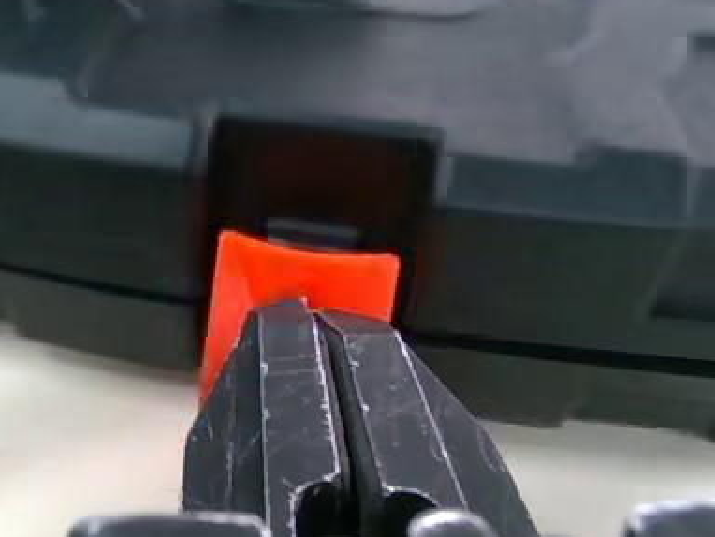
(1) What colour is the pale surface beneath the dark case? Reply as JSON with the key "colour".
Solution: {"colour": "cream"}
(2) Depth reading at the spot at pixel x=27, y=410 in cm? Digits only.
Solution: 13.3
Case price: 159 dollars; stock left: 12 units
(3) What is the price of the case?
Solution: The case costs 159 dollars.
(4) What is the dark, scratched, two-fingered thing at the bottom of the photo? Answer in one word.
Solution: Gripper
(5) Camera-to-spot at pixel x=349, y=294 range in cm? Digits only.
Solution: 11.6
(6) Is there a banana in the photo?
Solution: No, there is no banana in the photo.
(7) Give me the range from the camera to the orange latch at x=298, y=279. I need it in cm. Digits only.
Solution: 11.5
